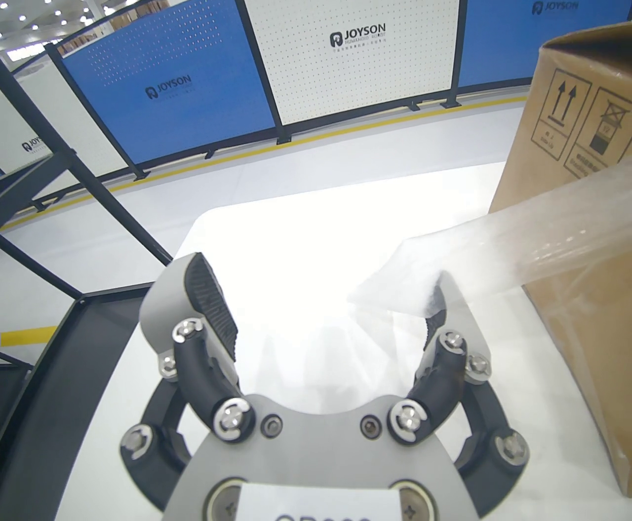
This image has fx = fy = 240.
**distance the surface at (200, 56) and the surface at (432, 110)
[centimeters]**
Approx. 180.5 cm

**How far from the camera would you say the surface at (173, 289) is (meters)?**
Approx. 0.086 m

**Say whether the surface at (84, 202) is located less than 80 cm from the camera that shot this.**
No

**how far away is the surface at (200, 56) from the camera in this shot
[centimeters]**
Approx. 156.6 cm

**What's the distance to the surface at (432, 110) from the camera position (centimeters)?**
Approx. 188.7 cm

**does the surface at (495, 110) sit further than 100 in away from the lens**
No

